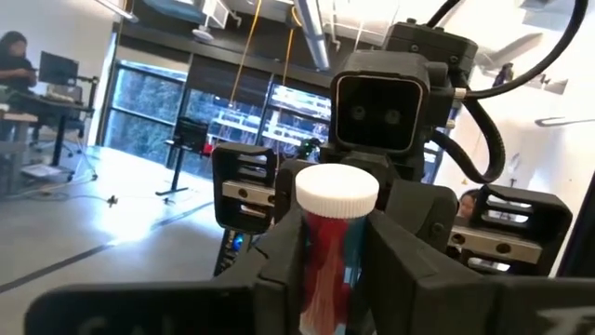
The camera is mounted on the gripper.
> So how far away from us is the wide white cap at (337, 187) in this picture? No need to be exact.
9 cm
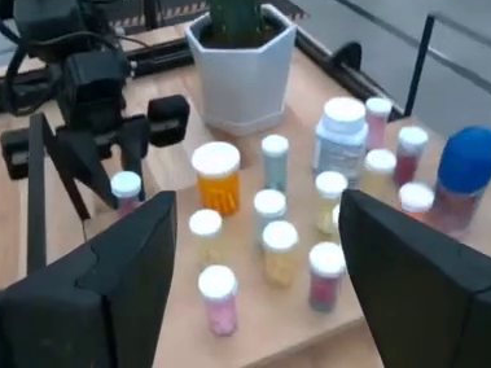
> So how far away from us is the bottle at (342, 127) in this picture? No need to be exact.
40 cm
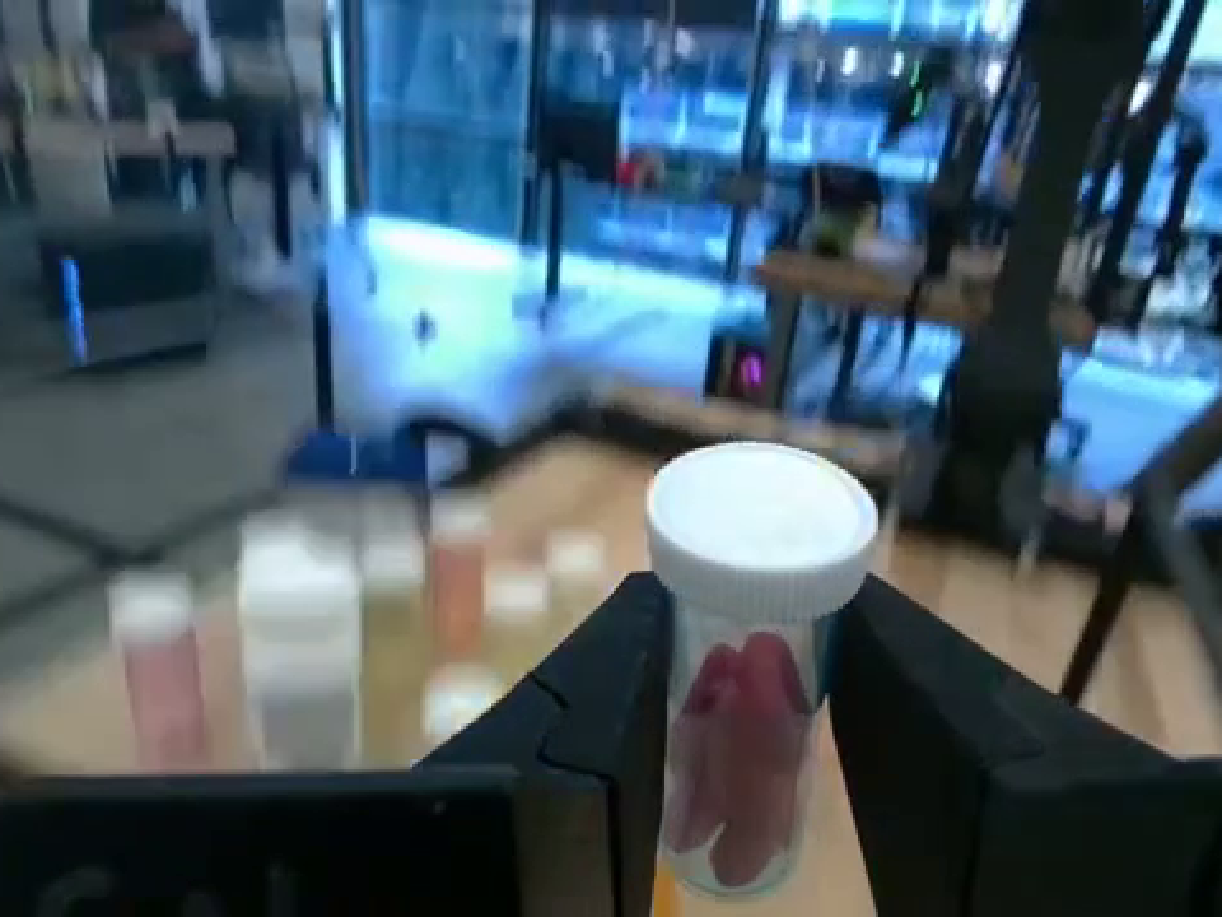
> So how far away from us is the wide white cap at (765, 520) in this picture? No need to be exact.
9 cm
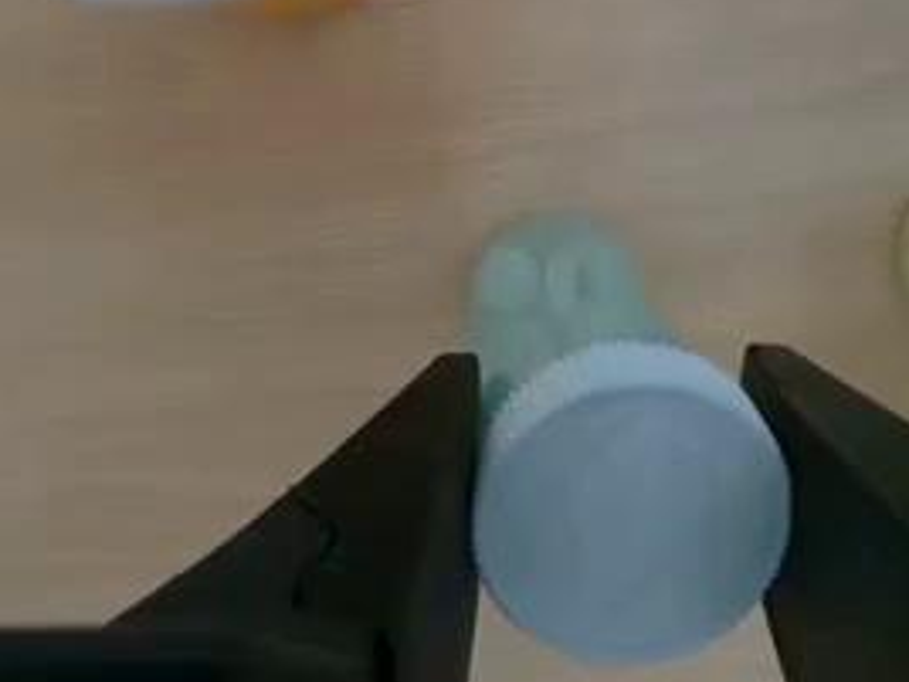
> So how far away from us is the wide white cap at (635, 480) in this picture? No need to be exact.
8 cm
